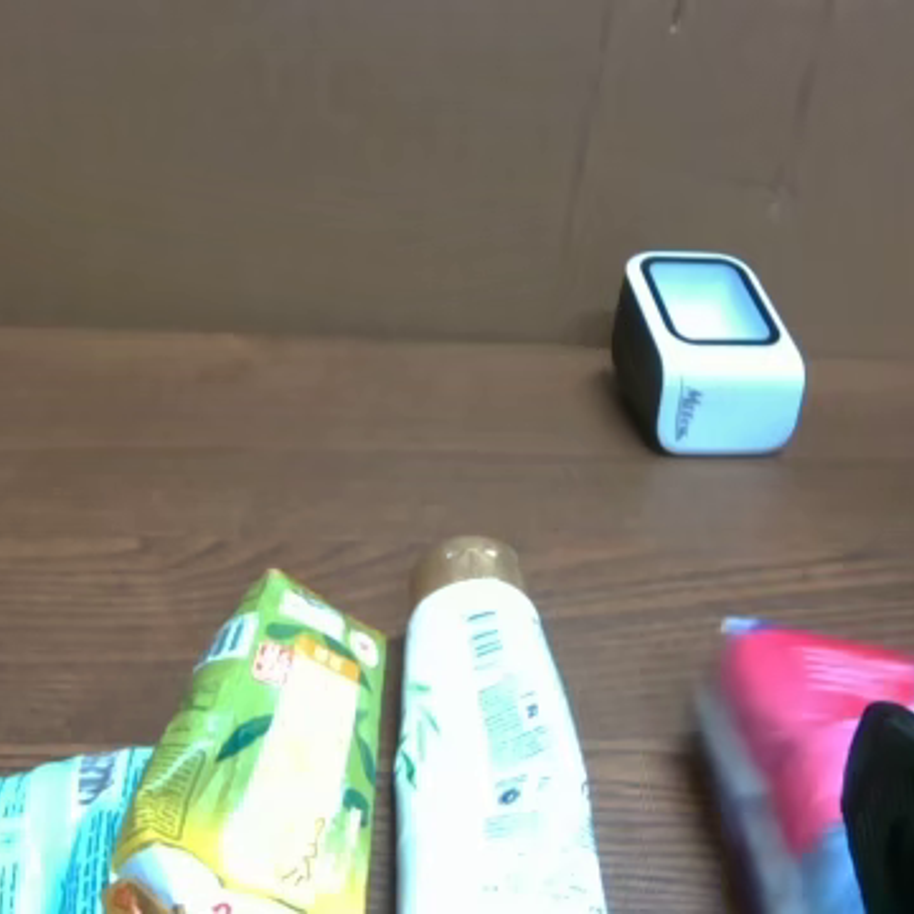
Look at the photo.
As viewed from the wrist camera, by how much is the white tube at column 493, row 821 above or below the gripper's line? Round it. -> 12 cm down
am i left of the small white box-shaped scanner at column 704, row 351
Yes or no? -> yes
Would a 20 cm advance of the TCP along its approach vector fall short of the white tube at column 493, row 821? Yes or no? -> no
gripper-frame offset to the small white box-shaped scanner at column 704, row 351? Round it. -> 18 cm right; 8 cm down; 39 cm forward
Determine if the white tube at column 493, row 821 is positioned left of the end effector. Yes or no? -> no
